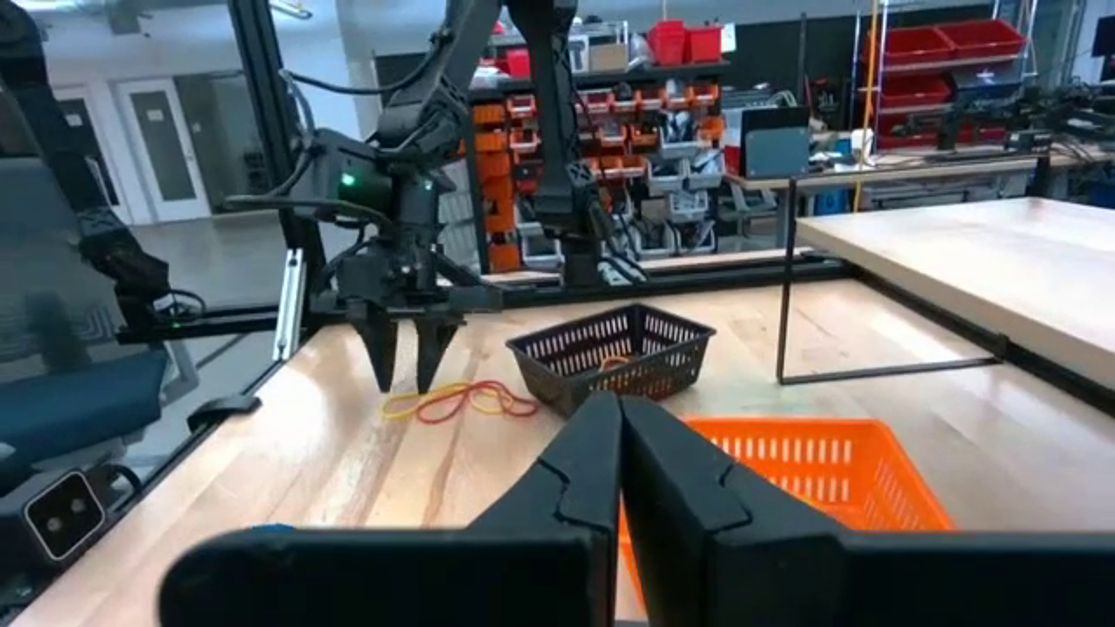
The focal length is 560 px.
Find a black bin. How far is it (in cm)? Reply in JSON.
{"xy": [640, 333], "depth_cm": 57.2}
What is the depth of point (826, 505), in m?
0.341
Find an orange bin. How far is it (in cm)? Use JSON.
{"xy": [838, 462], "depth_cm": 33.8}
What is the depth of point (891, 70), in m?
3.469
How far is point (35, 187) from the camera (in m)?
1.466
